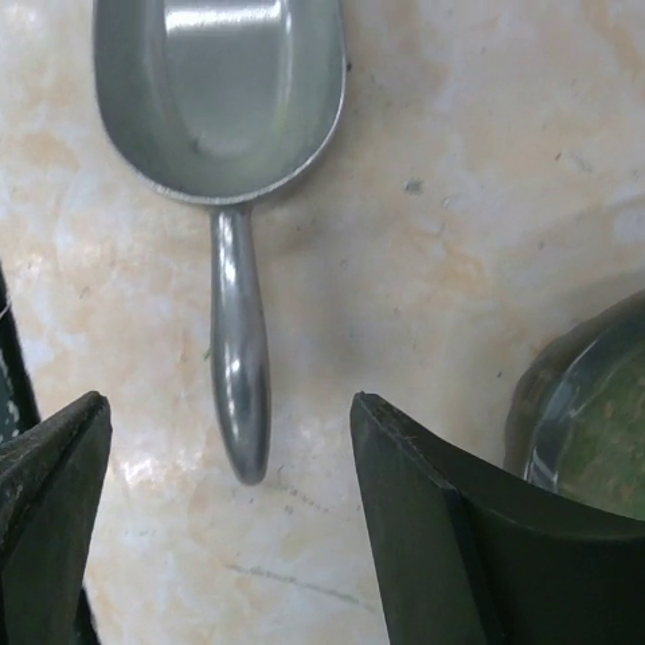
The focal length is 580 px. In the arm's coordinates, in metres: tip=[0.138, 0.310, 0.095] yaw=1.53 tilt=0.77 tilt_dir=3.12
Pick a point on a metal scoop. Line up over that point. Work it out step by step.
Metal scoop: pixel (218, 70)
Going straight down, the gripper lands at: (237, 376)
Error right in the image ≈ -0.008 m
Error up in the image ≈ 0.110 m
Image right, in the arm's axes = (cos(yaw), sin(yaw)) = (cos(1.53), sin(1.53)) = (0.041, 0.999)
Image up, in the arm's axes = (-sin(yaw), cos(yaw)) = (-0.999, 0.041)
Move = error right · image right + error up · image up = -0.008 · (0.041, 0.999) + 0.110 · (-0.999, 0.041) = (-0.110, -0.003) m
Goal = tip + move = (0.138, 0.310) + (-0.110, -0.003) = (0.028, 0.307) m
Distance to move = √((-0.110)² + (-0.003)²) = 0.110 m
Lined up before the move (within 0.02 m)? 0.110 ≥ 0.02, so no
